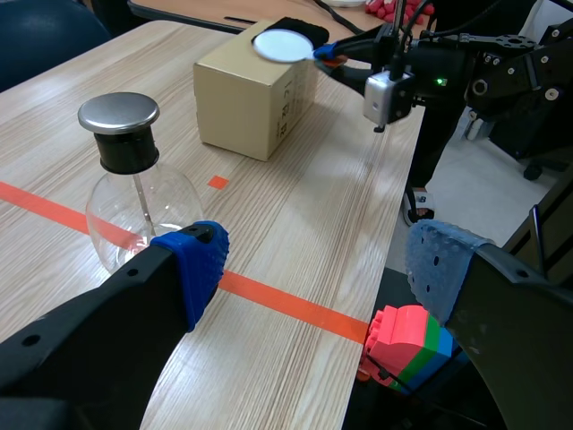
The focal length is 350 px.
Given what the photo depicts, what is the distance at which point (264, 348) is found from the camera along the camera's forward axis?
0.924 feet

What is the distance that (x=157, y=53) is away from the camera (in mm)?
626

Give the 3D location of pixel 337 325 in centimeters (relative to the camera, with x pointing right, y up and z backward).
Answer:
(4.1, -8.8, -29.8)

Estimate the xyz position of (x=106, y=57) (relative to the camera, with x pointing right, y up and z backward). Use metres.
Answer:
(-0.315, 0.284, -0.602)

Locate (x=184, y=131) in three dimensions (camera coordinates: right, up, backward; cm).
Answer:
(-14.2, 12.3, -47.5)

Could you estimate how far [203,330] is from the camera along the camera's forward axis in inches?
11.39

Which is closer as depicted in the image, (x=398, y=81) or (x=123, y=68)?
(x=398, y=81)

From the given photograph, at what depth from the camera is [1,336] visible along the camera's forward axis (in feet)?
0.899

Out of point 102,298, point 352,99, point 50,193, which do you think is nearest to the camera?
point 102,298

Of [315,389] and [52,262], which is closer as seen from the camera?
[315,389]

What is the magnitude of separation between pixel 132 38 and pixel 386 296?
0.658 m

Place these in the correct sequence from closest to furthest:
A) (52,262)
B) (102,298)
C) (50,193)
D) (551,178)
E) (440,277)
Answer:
(102,298) → (440,277) → (52,262) → (50,193) → (551,178)

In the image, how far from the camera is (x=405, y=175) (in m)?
0.442

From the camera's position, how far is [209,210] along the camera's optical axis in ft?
1.251

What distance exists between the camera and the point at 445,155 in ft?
5.693

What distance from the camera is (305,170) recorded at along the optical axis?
0.437 metres

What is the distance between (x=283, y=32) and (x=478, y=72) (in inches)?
8.99

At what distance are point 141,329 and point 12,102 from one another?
0.576 meters

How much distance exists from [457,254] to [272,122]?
34.1 cm

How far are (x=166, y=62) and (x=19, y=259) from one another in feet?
1.385

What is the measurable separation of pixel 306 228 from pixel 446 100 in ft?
0.653

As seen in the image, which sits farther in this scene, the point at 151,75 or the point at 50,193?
the point at 151,75

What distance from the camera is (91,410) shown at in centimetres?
7.2
